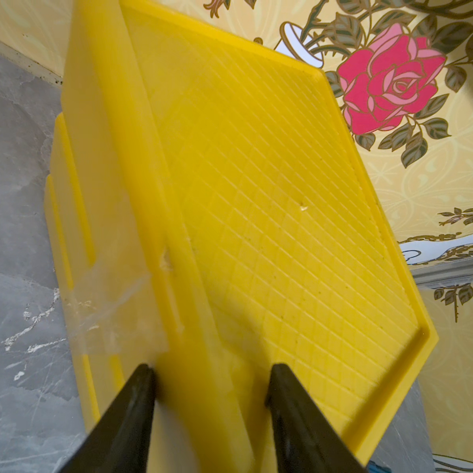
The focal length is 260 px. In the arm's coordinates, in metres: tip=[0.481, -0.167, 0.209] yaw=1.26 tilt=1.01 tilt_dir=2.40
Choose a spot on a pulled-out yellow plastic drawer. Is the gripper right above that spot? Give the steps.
Pulled-out yellow plastic drawer: at (230, 265)
Spot straight below the gripper: (207, 379)
Error right in the image ~ 0.009 m
Error up in the image ~ 0.041 m
Image right, in the arm's axes = (cos(yaw), sin(yaw)) = (cos(1.26), sin(1.26)) = (0.306, 0.952)
Image up, in the arm's axes = (-sin(yaw), cos(yaw)) = (-0.952, 0.306)
Move = error right * image right + error up * image up = 0.009 * (0.306, 0.952) + 0.041 * (-0.952, 0.306) = (-0.036, 0.021) m
Goal = tip + move = (0.481, -0.167) + (-0.036, 0.021) = (0.445, -0.146) m
Distance to move = sqrt((-0.036)**2 + 0.021**2) = 0.042 m
Lined up (within 0.02 m)? 0.042 >= 0.02, so no
